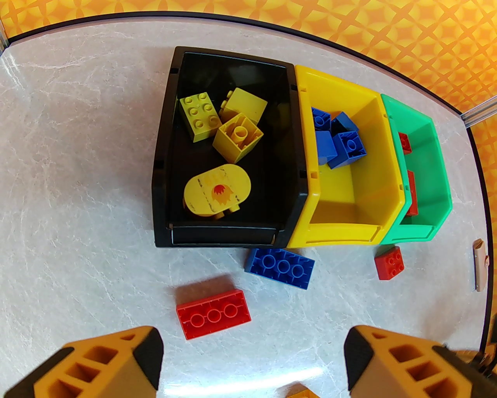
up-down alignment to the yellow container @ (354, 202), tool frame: down 51 mm
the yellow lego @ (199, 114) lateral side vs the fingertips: left
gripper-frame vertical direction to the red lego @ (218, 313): down
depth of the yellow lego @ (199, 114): 255 mm
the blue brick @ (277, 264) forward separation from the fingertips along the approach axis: 132 mm
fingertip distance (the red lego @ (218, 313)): 143 mm
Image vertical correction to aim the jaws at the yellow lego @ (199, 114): up
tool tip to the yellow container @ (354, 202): 263 mm
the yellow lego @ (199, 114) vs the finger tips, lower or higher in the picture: higher
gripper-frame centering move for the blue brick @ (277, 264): right 40 mm, then down 78 mm
